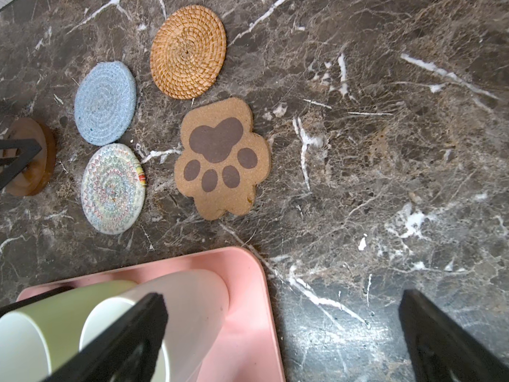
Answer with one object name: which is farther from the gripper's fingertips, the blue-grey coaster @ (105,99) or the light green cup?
The blue-grey coaster.
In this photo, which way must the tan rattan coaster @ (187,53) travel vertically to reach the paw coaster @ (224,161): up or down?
Down.
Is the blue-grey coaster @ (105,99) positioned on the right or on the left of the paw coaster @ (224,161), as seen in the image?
Left.
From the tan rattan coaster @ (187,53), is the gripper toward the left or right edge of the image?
Right.
